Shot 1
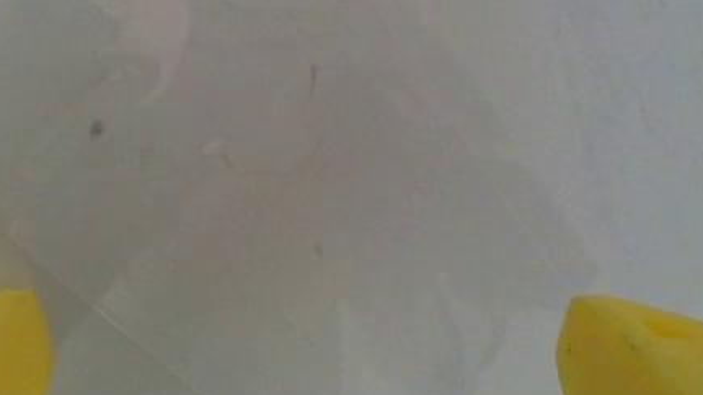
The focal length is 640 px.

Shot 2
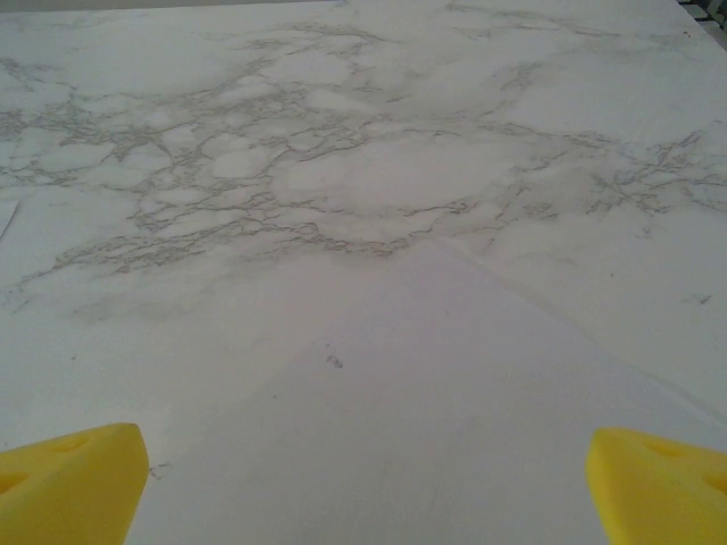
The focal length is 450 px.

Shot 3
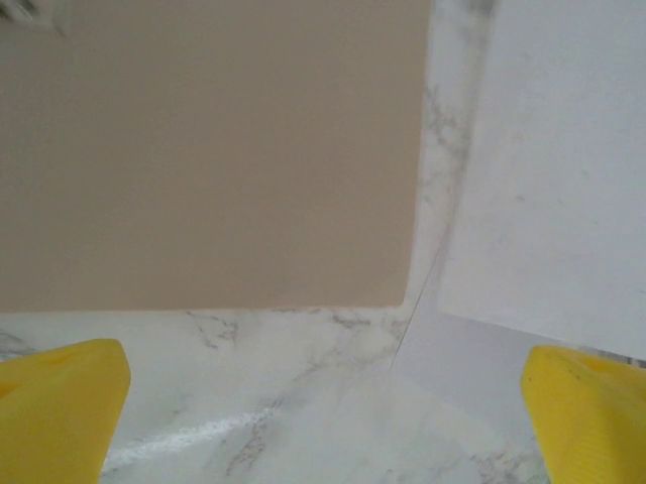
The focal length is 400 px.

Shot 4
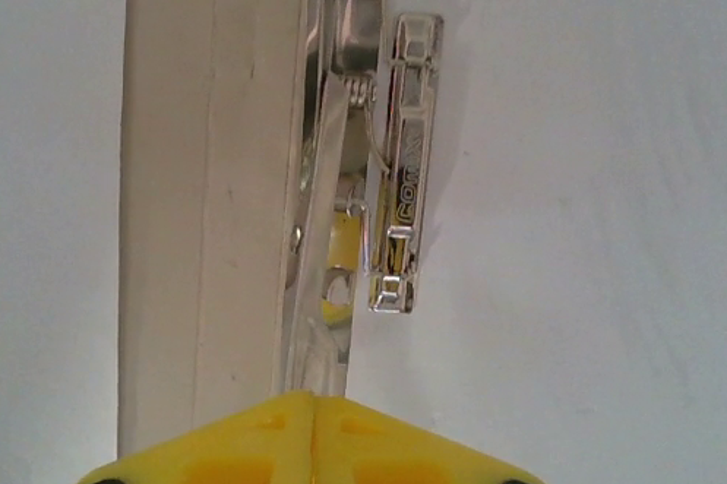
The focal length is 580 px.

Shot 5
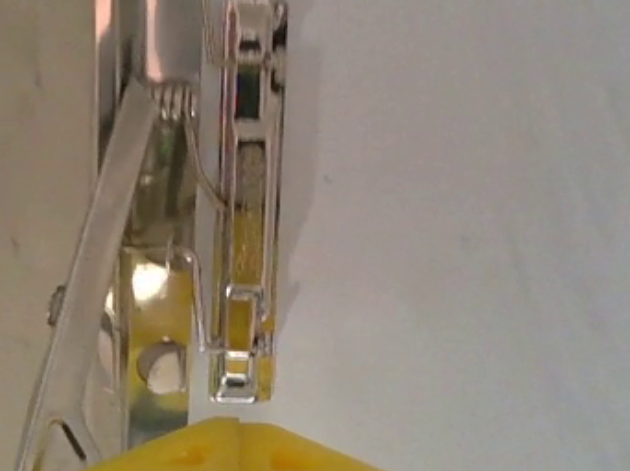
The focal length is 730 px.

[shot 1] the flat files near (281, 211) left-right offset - left by 0.3cm
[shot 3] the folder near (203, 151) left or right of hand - left
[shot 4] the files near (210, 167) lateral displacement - left by 2.5cm
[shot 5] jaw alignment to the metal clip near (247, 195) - right by 0.1cm / up by 1.6cm
